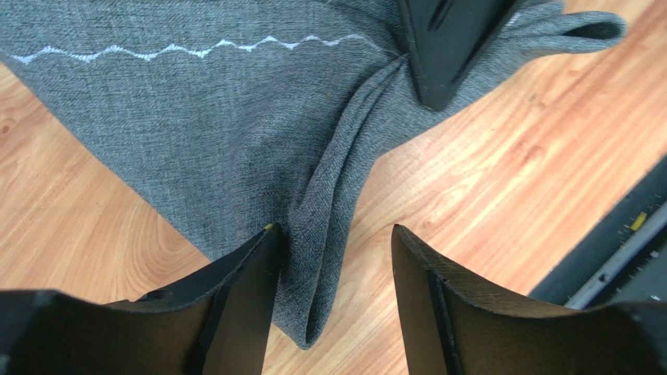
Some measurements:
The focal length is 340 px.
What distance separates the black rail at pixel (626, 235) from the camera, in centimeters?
Around 20.2 centimeters.

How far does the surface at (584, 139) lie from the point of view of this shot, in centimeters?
Estimated at 19.1 centimeters.

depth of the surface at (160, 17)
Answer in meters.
It's 0.158 meters away.

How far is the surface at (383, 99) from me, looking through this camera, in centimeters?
Its depth is about 16.0 centimeters.

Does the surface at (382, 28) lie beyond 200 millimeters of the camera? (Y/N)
N

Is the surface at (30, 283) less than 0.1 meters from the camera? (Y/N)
N

